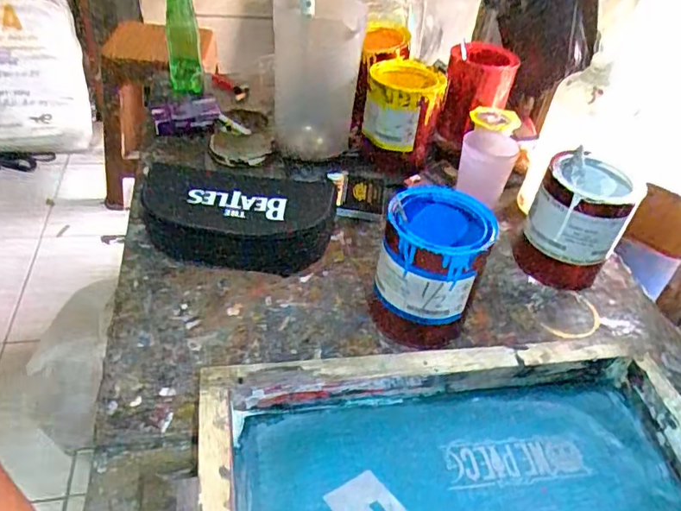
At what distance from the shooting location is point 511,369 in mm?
551

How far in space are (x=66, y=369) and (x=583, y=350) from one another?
0.938 metres

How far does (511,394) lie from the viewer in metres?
0.561

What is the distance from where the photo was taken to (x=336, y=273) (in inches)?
27.11

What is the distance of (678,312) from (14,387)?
45.76 inches

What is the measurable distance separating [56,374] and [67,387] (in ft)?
0.151

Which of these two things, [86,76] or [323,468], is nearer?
[323,468]

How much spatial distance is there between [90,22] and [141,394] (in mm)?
1629

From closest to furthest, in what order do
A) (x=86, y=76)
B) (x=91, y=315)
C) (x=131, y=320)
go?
(x=131, y=320), (x=91, y=315), (x=86, y=76)

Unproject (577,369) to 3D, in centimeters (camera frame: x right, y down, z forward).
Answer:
(24.2, 11.6, 56.9)

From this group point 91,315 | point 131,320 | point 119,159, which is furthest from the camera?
point 119,159

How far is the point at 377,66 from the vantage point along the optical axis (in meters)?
0.832

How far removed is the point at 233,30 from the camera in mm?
2126

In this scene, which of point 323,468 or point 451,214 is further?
point 451,214

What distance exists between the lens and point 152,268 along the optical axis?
660 mm

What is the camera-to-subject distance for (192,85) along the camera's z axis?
104.3cm

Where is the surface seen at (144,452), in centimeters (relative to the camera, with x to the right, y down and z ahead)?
(-17.1, 17.3, 48.7)

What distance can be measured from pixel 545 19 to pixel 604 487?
2.417 ft

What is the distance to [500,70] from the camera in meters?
0.950

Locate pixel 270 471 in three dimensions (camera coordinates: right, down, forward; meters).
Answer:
(-0.060, 0.186, 0.480)

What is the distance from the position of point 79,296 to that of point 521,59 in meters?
1.059

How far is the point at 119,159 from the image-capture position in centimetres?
178.0

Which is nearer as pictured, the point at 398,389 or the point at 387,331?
the point at 398,389
